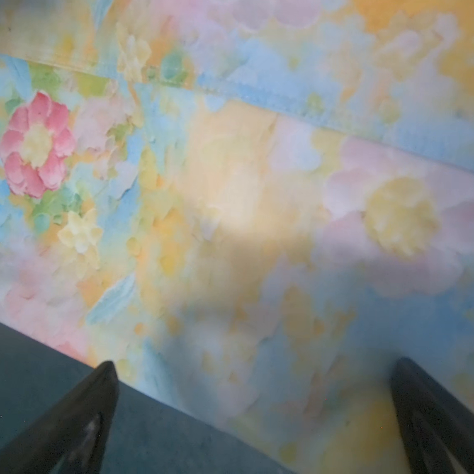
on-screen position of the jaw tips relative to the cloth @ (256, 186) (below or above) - Below
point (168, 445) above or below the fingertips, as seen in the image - Below
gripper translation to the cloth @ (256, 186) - Right 0.3 centimetres; up 5.1 centimetres; forward 4.0 centimetres
